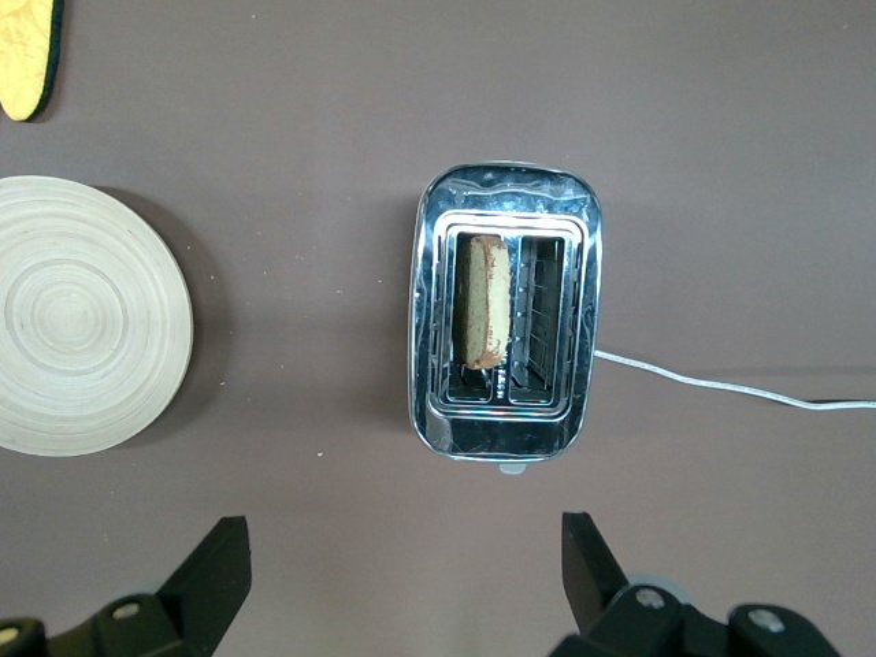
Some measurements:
Q: How far must I translate sideways so my jaws align with the bread at (482, 307)? In cm, please. No need to be exact.
A: 4 centimeters right
Q: Up or down, going by the wrist camera, to point the end effector at the bread at (482, 307)?
A: up
Q: Tool tip moves 10 centimeters along its heading. Still short of the bread at (482, 307) afterwards? Write 1 for yes and 0 for no.
A: 1
